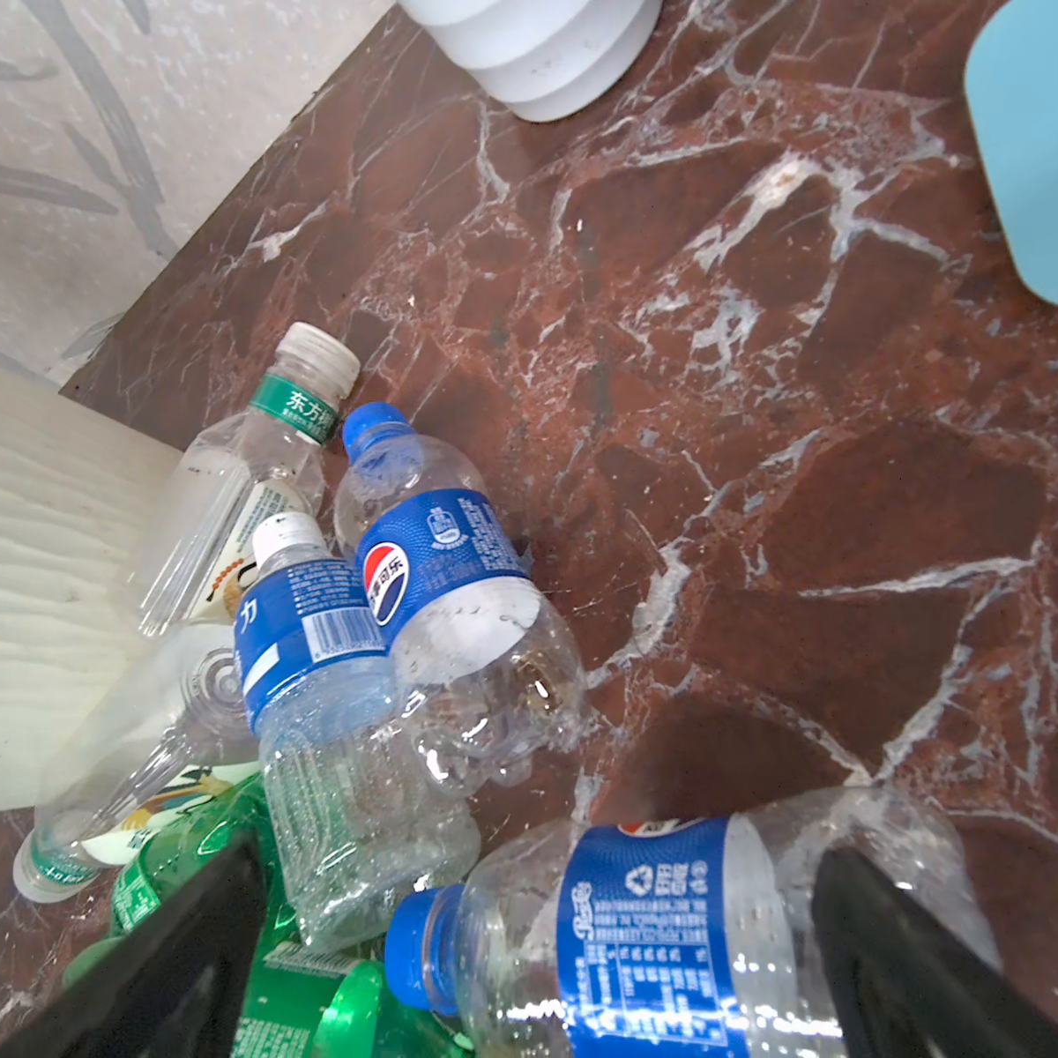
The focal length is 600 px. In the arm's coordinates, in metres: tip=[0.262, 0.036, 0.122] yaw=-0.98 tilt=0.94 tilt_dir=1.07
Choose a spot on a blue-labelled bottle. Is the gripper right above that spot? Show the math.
Blue-labelled bottle: pixel (650, 924)
Going straight down, the gripper lands at: (667, 829)
Gap right in the image ≈ -0.001 m
Gap up in the image ≈ -0.017 m
Image right, in the arm's axes = (cos(yaw), sin(yaw)) = (cos(-0.98), sin(-0.98)) = (0.557, -0.830)
Image up, in the arm's axes = (-sin(yaw), cos(yaw)) = (0.830, 0.557)
Move = gap right × image right + gap up × image up = -0.001 × (0.557, -0.830) + (-0.017) × (0.830, 0.557) = (-0.015, -0.009) m
Target = tip + move = (0.262, 0.036) + (-0.015, -0.009) = (0.247, 0.027) m
Length of the move = √((-0.015)² + (-0.009)²) = 0.017 m
Lined up (within 0.02 m)? 0.017 < 0.02, so yes
